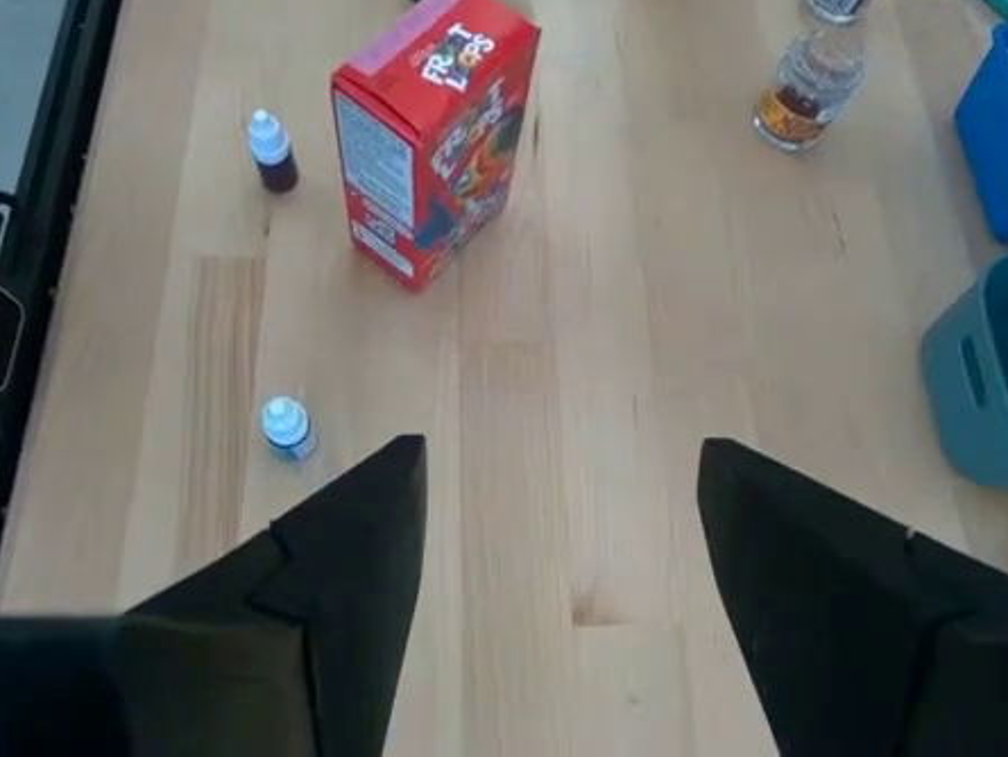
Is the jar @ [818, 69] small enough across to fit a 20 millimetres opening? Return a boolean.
False
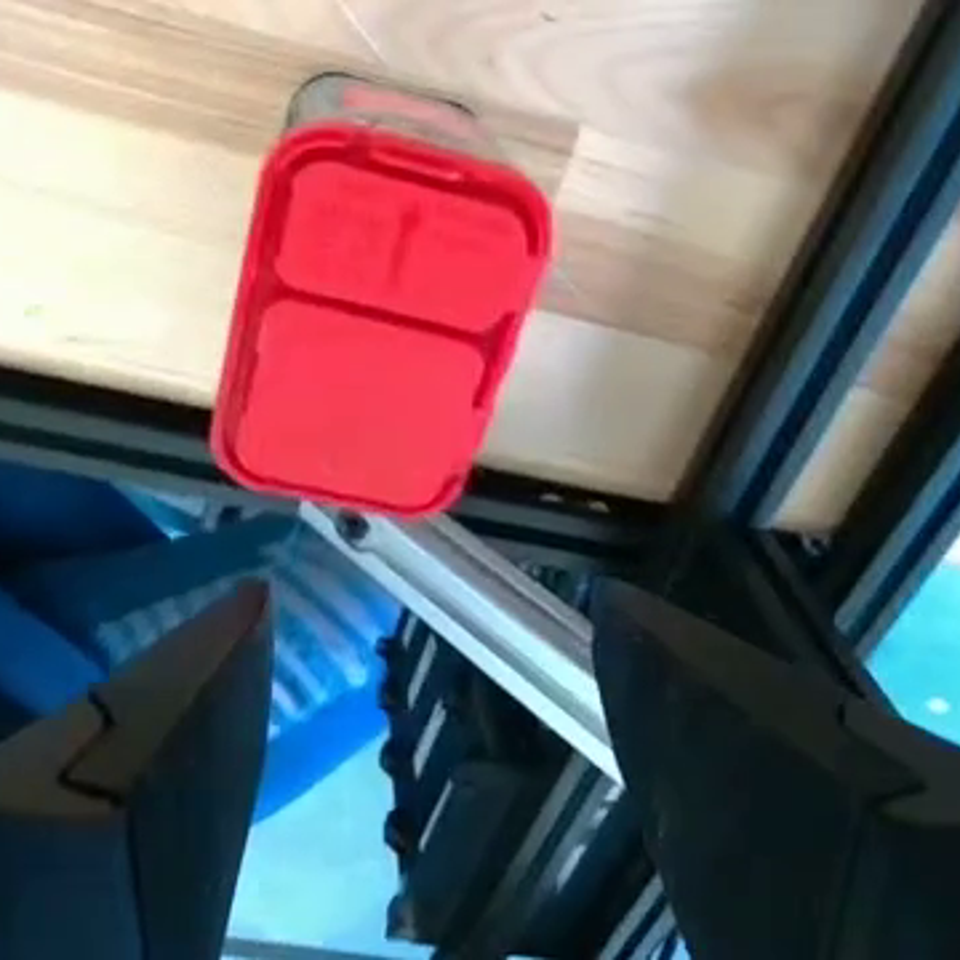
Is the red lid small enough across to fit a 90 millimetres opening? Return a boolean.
True
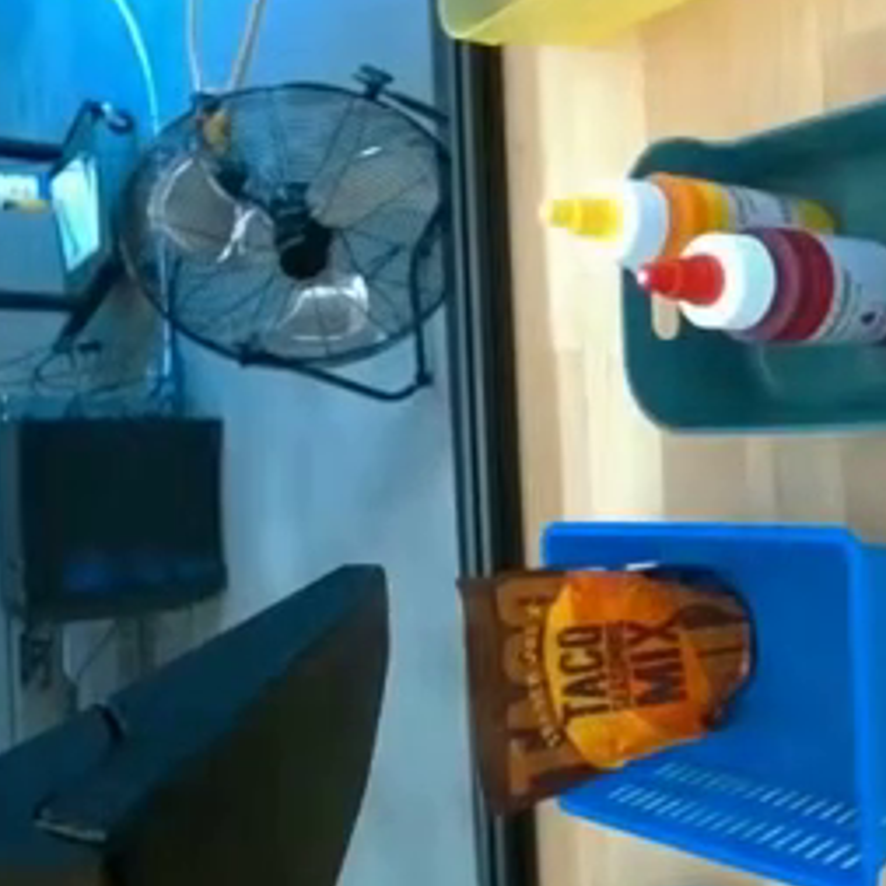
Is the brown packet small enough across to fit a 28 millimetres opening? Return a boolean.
False
